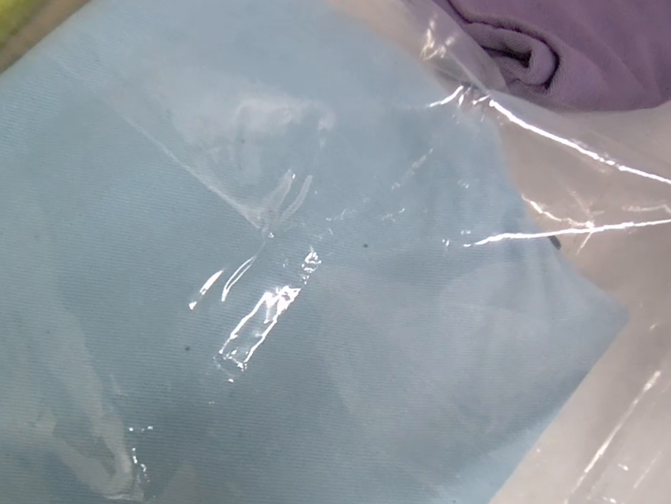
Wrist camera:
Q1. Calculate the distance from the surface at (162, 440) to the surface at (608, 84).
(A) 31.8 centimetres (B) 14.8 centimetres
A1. (A) 31.8 centimetres

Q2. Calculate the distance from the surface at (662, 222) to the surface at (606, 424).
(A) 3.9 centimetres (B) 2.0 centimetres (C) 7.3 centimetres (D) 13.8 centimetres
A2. (D) 13.8 centimetres

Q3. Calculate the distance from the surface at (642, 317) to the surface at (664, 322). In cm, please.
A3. 1.5 centimetres

